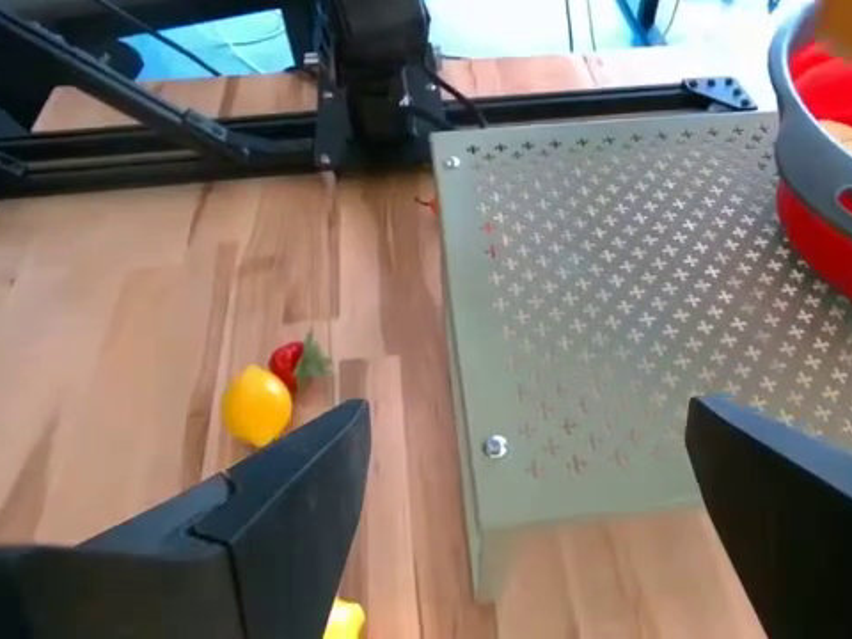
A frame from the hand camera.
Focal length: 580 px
Input: If a robot told to pick up whichever of the yellow fruit at pixel 258,407 or the perforated metal platform at pixel 652,302 is on the left grabbed the wrong one, which did it grab?
Output: The perforated metal platform
Input: Which way would a fan aimed from the perforated metal platform at pixel 652,302 at the yellow fruit at pixel 258,407 push the air, right or left as seen by the camera?
Output: Left
